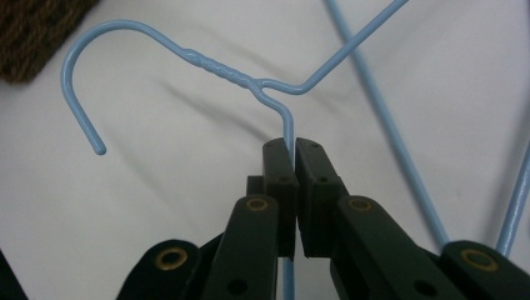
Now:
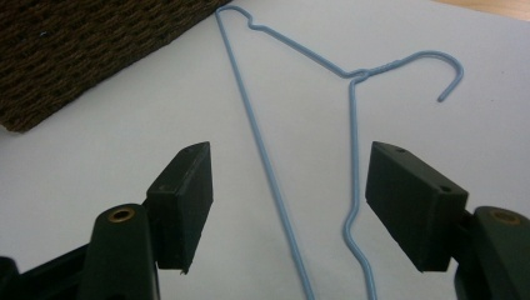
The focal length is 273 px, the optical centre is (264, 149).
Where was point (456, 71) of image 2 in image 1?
out of view
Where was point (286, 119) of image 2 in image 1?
[408, 33]
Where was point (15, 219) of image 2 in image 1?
[56, 202]
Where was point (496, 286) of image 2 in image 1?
on the gripper
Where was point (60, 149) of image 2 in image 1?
[80, 105]
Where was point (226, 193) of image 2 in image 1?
hidden
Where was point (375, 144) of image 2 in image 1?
on the gripper
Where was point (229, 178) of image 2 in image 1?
[325, 140]
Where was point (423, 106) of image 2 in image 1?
out of view
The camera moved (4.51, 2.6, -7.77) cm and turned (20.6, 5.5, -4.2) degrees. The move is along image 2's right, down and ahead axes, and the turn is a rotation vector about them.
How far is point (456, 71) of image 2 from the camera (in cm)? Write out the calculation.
Same point in image 1: out of view, so can't triangulate
Depth ≈ 24.8 cm
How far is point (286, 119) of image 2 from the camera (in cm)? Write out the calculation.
Same point in image 1: (408, 33)
Lens distortion: small
With the camera's turn undone = (408, 33) rotated by (-20.6, -5.5, 4.2) degrees = (371, 148)
Shift in x = 371 - 286 = 85 px
Pixels from centre = 371 - 264 = 107 px
Depth = (focal length · move right - pixels from centre · move ahead) / shift = (273 · 4.51 - 107 · (-7.77)) / 85 = (1231.23 - (-831.39)) / 85 = 2062.62 / 85 = 24.3 cm
